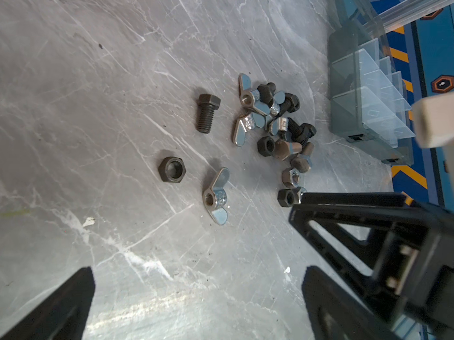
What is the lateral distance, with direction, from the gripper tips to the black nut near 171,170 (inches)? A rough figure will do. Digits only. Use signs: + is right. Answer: -1
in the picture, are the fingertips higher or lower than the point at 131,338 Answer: higher
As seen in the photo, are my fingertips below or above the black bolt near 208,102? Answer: below
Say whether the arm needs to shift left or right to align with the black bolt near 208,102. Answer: right
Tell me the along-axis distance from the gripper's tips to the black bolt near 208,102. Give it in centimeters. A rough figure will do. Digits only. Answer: 15
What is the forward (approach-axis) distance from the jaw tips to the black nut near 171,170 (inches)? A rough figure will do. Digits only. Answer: 4
